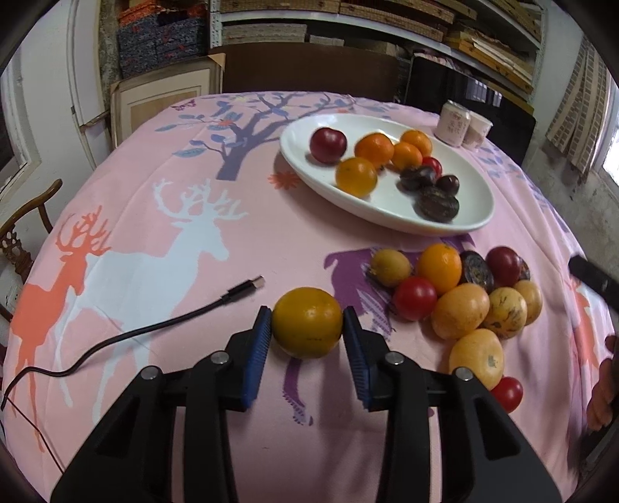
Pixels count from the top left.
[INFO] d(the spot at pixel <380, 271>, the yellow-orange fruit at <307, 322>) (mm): 72
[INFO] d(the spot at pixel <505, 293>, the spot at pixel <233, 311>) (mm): 195
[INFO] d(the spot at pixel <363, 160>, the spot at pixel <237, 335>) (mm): 174
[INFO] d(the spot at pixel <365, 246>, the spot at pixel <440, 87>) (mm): 2852
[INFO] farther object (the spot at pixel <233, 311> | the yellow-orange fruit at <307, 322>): spot at pixel <233, 311>
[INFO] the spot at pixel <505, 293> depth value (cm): 12.9
